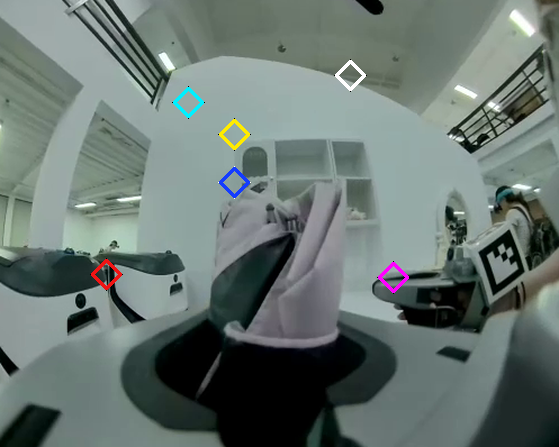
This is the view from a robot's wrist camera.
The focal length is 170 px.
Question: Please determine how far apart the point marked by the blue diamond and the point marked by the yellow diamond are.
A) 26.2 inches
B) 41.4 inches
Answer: A)

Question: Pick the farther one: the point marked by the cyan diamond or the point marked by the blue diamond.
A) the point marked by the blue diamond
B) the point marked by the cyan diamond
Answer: B)

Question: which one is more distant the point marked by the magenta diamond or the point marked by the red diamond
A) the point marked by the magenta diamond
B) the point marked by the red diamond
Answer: B)

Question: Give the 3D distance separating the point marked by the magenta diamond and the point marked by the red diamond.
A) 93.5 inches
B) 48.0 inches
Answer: B)

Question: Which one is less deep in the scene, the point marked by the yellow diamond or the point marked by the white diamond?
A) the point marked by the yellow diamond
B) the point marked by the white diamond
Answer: A)

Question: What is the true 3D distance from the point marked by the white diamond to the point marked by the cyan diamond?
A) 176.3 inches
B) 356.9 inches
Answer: A)

